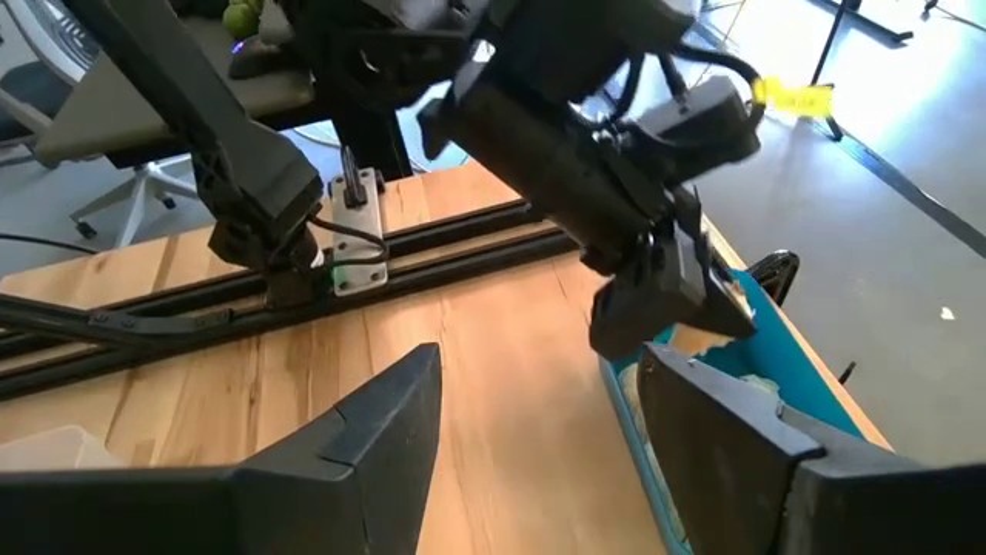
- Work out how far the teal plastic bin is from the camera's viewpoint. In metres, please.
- 0.360 m
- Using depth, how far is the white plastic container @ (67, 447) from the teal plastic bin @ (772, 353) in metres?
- 0.510 m
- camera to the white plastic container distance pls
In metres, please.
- 0.352 m
